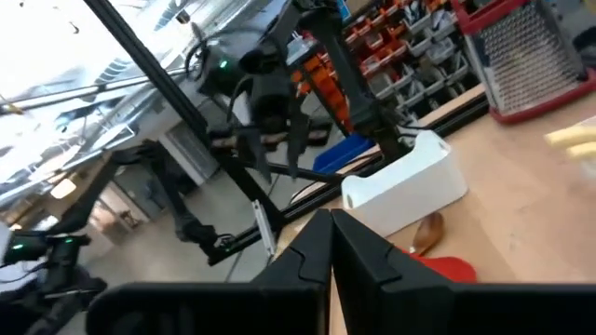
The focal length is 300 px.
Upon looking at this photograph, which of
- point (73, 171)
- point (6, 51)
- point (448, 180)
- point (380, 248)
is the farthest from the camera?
point (73, 171)

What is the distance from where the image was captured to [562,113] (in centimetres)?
48.9

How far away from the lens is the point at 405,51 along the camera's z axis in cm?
205.3

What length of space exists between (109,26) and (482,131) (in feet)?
2.707

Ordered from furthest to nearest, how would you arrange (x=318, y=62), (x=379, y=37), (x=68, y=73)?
(x=68, y=73), (x=318, y=62), (x=379, y=37)

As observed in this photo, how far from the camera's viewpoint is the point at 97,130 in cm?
456.4

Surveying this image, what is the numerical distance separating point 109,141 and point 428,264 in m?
5.356

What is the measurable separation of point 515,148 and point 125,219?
16.579 feet

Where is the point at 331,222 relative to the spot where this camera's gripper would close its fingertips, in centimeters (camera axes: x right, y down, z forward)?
(-0.1, -0.2, -1.7)

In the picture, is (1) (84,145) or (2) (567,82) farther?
(1) (84,145)

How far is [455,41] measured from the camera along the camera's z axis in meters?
1.993

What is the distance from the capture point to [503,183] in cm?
44.9

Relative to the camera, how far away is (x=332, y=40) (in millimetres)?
668

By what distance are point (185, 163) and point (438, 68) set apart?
4150mm

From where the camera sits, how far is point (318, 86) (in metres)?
2.511

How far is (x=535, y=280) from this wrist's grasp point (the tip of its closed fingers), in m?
0.327

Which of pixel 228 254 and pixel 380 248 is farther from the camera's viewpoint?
pixel 228 254

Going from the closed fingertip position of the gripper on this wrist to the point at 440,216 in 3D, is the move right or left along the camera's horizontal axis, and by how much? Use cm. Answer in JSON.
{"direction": "right", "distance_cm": 20.3}

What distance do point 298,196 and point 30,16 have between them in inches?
136.97

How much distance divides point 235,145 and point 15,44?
12.314ft

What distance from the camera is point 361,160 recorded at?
868 millimetres

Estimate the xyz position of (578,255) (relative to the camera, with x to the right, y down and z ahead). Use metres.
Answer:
(0.287, 0.088, 0.306)

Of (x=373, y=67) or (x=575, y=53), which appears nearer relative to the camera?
(x=575, y=53)

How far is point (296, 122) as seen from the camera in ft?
1.417

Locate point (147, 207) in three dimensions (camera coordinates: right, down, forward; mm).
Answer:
(-2296, 571, 4543)

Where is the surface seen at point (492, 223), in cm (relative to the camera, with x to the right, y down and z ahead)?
(26.1, 7.3, 40.3)

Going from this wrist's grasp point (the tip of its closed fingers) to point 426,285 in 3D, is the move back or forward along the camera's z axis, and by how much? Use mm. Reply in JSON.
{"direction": "back", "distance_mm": 53}
